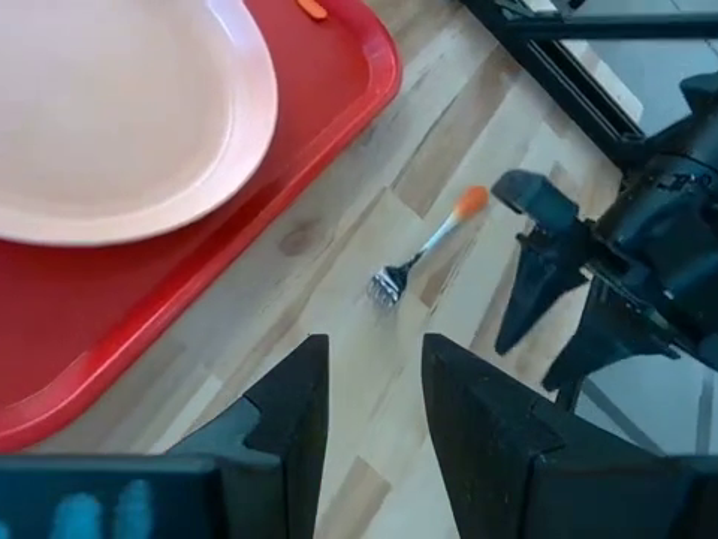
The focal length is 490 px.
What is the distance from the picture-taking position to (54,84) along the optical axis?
0.925ft

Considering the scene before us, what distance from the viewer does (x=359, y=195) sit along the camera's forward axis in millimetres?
385

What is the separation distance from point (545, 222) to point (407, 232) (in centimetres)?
12.9

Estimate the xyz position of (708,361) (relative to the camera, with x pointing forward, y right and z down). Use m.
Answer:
(0.303, 0.213, 0.056)

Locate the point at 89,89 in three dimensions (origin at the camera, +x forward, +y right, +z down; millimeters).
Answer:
(293, -168, -112)

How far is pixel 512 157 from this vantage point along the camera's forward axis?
51.3 centimetres

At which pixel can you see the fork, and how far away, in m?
[394, 280], 0.370 m

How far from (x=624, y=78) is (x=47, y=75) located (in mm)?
712

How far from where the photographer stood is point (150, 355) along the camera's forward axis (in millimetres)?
263

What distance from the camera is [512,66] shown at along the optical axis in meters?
0.578

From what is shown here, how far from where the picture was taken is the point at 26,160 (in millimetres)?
257

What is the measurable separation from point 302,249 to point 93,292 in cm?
13.7

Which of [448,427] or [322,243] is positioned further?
[322,243]

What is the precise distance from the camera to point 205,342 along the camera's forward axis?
28.2cm

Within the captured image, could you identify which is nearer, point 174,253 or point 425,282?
point 174,253

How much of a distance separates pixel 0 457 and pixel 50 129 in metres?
0.297

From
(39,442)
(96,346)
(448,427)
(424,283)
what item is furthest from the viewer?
(424,283)

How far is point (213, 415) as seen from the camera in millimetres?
270
